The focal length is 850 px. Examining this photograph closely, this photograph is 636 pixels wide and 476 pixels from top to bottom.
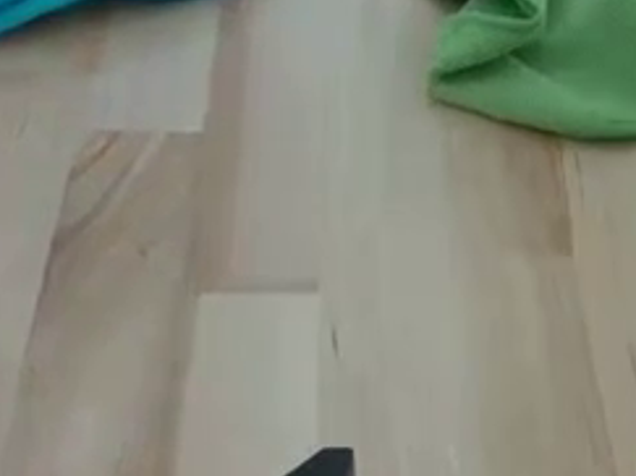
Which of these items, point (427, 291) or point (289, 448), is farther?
point (427, 291)

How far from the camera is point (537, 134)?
35.5 cm

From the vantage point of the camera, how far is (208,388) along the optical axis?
0.274 meters

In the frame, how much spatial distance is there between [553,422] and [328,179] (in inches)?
5.10

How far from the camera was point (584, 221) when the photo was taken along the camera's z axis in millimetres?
322

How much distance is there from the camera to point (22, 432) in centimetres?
26.4

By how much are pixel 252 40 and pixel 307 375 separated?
17.5 cm

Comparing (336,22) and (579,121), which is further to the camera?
(336,22)

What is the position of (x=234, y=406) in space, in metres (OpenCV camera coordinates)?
(-0.026, 0.053, 0.269)

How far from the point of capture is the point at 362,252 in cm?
31.1

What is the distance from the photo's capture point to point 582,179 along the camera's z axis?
337mm

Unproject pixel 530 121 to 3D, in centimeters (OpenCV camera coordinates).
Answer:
(8.9, -4.8, 35.3)

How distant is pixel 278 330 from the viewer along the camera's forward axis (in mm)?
288

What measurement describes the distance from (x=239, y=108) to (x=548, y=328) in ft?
0.514

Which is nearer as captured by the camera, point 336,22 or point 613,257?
point 613,257

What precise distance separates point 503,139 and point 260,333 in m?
0.136

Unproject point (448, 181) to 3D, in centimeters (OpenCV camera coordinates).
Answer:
(5.2, -2.2, 33.5)

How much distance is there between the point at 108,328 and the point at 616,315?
0.175m

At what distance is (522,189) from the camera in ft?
1.094

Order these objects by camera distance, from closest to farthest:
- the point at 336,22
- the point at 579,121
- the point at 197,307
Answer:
the point at 197,307
the point at 579,121
the point at 336,22

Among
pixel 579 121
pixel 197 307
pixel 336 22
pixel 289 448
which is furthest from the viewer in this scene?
pixel 336 22

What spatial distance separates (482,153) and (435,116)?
2.8cm

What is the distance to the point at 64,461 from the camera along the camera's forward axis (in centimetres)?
25.7
